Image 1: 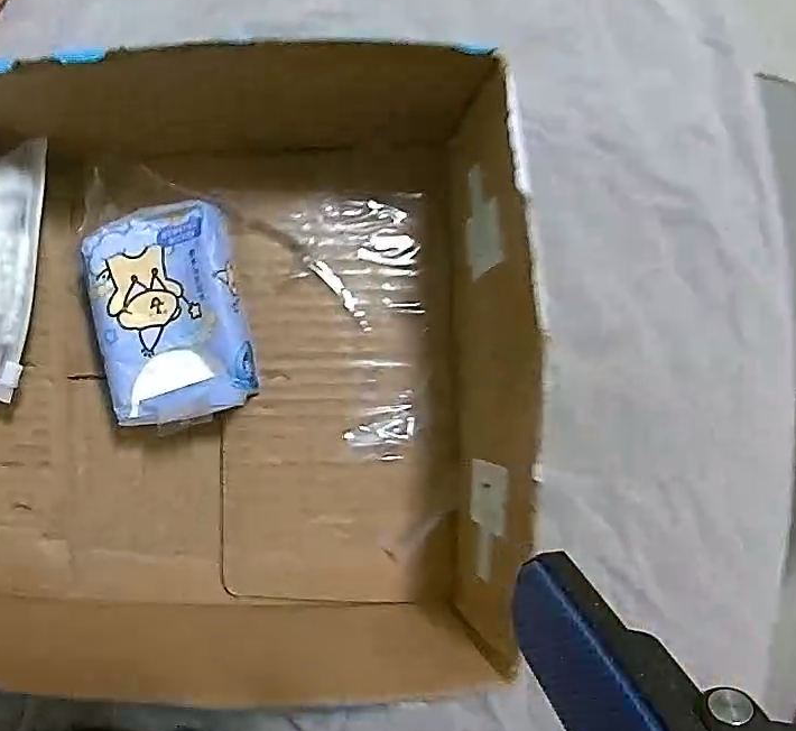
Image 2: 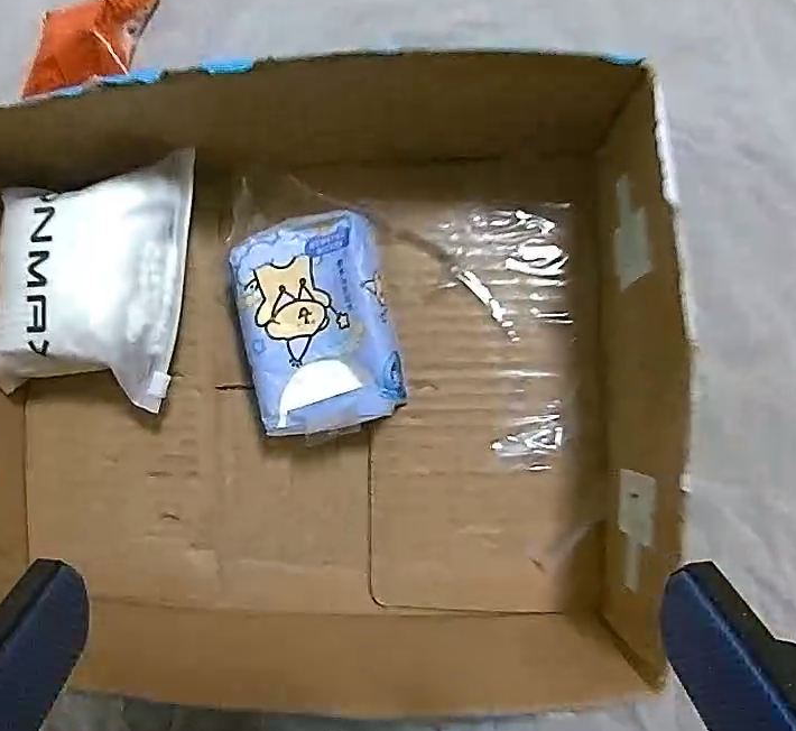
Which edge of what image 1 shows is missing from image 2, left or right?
right

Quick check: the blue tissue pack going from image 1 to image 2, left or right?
right

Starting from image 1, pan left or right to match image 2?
left

